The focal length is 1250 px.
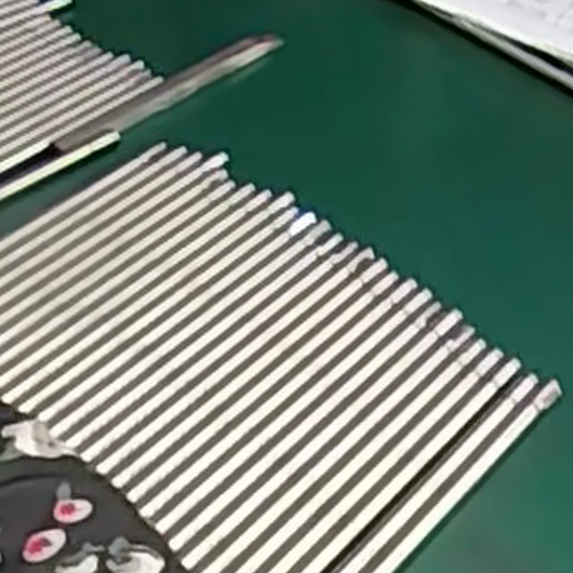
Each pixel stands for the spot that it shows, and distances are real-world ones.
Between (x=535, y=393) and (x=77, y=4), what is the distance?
0.33m

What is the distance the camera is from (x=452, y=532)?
1.398 ft

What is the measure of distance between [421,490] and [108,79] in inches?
10.50

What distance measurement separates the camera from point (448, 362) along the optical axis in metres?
0.48

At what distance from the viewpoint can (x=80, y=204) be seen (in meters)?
0.55

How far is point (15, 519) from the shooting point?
0.28 metres

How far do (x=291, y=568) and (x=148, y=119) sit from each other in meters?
0.25

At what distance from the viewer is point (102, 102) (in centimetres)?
59.0

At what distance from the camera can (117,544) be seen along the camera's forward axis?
283 mm

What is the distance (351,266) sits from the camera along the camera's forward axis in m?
0.51

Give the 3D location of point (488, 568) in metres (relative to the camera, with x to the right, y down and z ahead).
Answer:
(0.067, 0.093, 0.417)

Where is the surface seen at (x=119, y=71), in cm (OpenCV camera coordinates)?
(-8.0, -10.2, 59.9)

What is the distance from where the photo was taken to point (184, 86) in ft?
1.96

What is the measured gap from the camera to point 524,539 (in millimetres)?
424

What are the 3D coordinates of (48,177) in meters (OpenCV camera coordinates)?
(-0.102, -0.047, 0.548)
